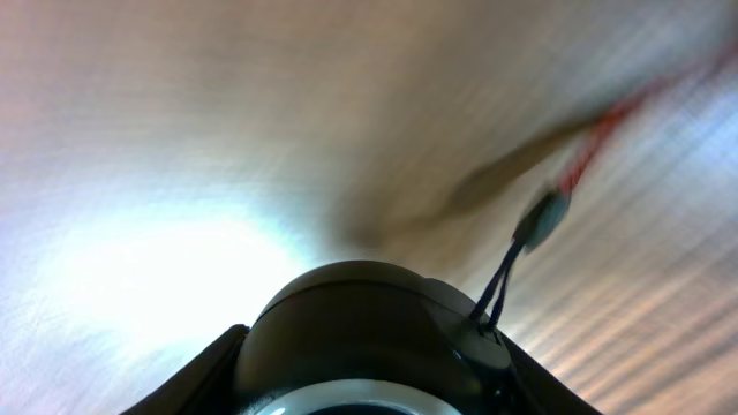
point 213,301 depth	133 millimeters
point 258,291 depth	129 millimeters
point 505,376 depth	72 millimeters
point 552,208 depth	106 millimeters
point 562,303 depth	116 millimeters
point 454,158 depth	105 millimeters
